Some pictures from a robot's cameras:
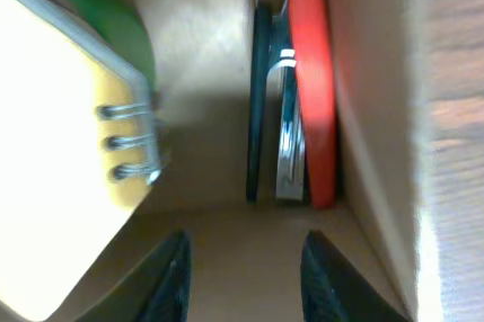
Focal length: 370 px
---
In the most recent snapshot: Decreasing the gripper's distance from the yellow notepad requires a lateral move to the left.
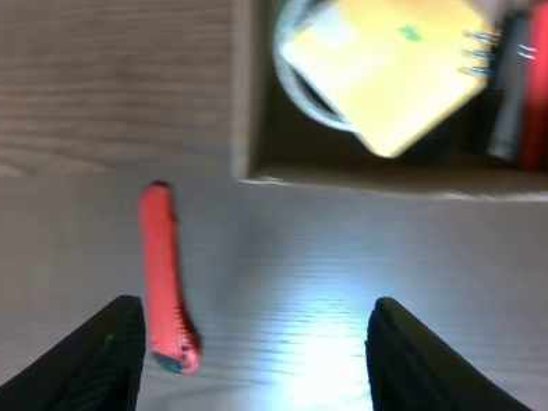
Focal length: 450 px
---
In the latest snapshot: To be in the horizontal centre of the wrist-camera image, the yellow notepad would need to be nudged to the left.
